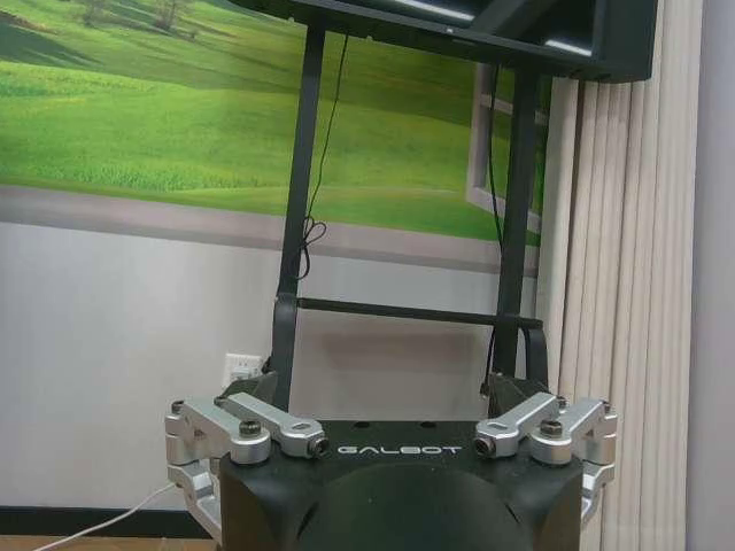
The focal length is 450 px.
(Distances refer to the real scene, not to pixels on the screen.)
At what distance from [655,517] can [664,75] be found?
1068 millimetres

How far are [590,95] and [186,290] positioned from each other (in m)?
1.076

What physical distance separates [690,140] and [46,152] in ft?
5.042

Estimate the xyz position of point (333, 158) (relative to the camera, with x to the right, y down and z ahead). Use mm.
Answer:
(-68, -299, 1114)

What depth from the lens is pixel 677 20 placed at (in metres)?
1.103

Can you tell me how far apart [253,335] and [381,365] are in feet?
1.062

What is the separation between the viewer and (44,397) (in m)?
1.009

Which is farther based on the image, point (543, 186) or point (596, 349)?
point (543, 186)

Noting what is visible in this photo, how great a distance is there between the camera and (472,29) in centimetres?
92.2

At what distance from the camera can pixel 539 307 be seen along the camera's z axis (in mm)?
1127

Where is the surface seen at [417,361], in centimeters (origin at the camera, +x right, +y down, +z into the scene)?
(14.2, 20.7, 113.6)

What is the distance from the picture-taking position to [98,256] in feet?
3.381

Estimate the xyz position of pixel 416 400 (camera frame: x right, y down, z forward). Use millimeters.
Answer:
(139, 306, 1134)

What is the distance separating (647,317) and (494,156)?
1.785ft

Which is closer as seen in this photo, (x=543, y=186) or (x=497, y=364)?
(x=497, y=364)

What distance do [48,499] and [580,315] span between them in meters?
1.287

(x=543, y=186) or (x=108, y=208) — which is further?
(x=543, y=186)

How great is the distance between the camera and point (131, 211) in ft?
3.421

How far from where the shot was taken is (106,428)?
102.5 cm

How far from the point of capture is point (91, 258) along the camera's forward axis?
3.374ft

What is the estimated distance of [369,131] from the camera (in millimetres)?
1128
